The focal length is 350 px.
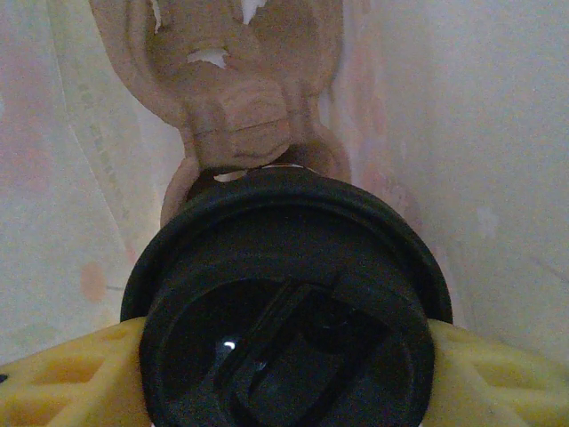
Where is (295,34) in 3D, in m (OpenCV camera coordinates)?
(0.006, -0.083, 0.160)

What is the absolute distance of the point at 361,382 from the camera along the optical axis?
0.079 m

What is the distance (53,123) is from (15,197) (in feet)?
0.174

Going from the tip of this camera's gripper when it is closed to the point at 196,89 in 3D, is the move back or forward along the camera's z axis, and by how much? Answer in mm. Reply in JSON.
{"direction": "forward", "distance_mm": 58}

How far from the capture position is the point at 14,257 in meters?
0.218

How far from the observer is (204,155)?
0.158 m

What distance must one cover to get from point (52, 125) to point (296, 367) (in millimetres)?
191

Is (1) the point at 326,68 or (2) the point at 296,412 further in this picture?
(1) the point at 326,68

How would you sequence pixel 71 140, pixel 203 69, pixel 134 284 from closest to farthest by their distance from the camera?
pixel 134 284 < pixel 203 69 < pixel 71 140

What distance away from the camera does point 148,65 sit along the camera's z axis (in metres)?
0.138

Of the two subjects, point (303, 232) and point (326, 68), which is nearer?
point (303, 232)

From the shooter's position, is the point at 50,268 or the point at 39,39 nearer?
the point at 39,39

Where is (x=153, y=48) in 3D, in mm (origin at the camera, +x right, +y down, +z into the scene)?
(-53, -67, 142)

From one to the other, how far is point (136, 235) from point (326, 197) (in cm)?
17.4

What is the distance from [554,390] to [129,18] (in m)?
0.164

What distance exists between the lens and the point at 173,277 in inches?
2.98

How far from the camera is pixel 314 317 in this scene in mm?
75

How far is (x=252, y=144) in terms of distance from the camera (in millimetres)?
157

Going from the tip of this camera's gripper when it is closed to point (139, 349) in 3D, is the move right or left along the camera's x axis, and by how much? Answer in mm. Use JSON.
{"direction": "left", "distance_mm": 34}

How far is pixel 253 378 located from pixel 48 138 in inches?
7.37

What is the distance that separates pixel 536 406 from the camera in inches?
2.28

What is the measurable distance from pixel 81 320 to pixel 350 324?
0.765 ft

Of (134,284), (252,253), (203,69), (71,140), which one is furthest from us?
(71,140)

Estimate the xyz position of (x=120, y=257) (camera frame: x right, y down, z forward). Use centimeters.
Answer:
(-10.5, 2.9, 22.5)

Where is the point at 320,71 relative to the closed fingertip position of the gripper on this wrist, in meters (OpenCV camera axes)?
(0.016, -0.100, 0.070)

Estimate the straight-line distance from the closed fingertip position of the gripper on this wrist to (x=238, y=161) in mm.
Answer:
88

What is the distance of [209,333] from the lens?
7.8 cm
